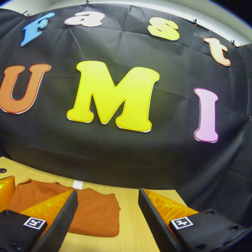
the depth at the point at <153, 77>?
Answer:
Estimated at 55.4 centimetres.
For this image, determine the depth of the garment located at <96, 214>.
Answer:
Maybe 38.2 centimetres.
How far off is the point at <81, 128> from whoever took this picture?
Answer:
Estimated at 53.6 centimetres.
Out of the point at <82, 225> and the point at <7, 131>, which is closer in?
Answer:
The point at <82, 225> is the nearer one.
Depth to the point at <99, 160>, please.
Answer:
Somewhere near 58.8 centimetres.
